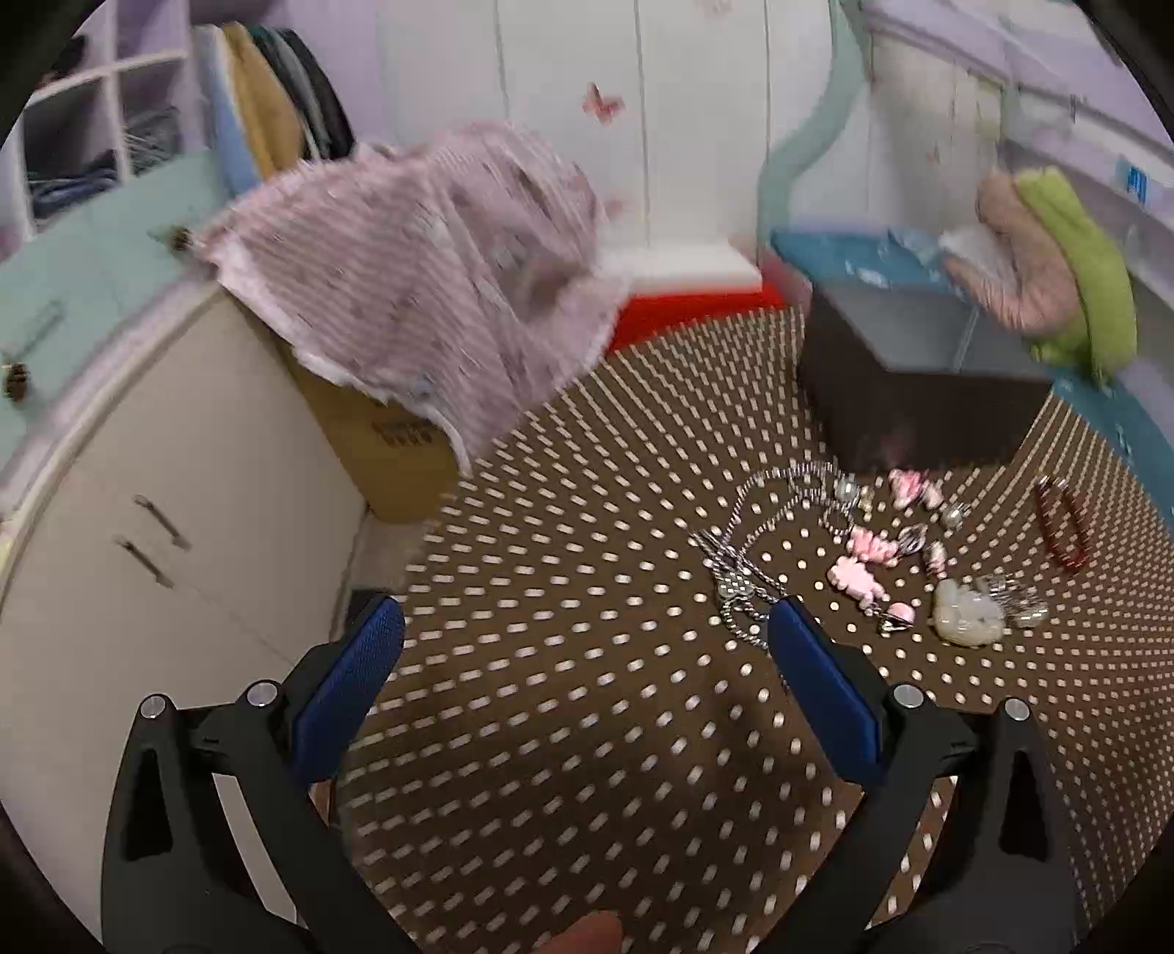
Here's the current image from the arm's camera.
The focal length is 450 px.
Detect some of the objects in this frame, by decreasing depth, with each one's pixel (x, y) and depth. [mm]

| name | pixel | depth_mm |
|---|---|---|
| cardboard box | [401, 463] | 953 |
| pink striped cloth | [453, 280] | 616 |
| silver chain necklace | [745, 594] | 167 |
| dark brown box | [908, 379] | 153 |

